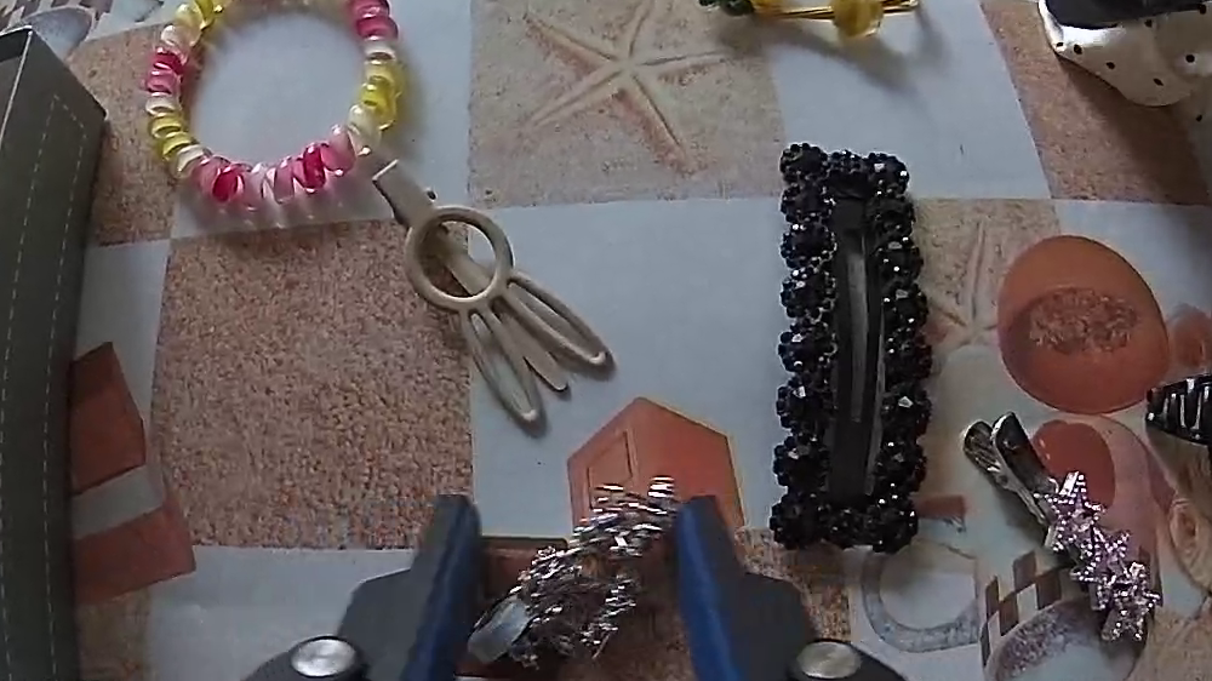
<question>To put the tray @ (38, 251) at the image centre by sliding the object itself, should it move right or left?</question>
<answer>right</answer>
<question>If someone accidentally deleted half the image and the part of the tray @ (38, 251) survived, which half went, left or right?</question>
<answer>right</answer>
